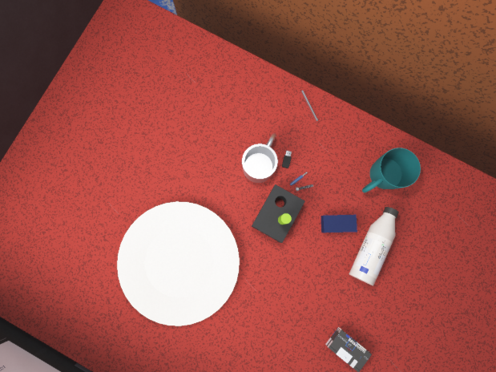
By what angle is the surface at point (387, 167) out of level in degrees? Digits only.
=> 0
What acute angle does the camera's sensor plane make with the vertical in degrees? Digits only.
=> 82
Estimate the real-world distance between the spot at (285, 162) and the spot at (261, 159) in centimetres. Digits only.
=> 5.5
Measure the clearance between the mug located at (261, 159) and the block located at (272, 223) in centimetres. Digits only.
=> 2.0
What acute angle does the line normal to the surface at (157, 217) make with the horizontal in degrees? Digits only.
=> 78
